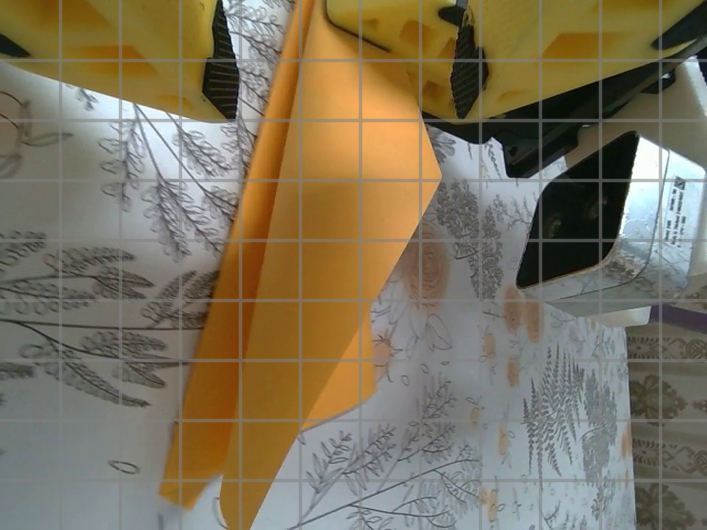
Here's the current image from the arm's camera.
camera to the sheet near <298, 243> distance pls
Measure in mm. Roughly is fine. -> 106 millimeters
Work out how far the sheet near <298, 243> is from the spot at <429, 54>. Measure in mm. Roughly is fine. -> 73 millimeters
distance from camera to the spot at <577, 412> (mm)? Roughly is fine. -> 371 millimeters
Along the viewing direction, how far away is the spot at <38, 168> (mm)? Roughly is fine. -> 90 millimeters
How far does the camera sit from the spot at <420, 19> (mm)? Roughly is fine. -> 119 millimeters
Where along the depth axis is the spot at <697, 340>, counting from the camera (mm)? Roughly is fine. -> 572 millimeters
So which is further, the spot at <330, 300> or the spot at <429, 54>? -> the spot at <429, 54>
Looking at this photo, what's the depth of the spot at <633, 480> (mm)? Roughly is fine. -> 536 millimeters
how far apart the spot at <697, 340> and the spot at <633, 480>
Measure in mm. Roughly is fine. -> 206 millimeters
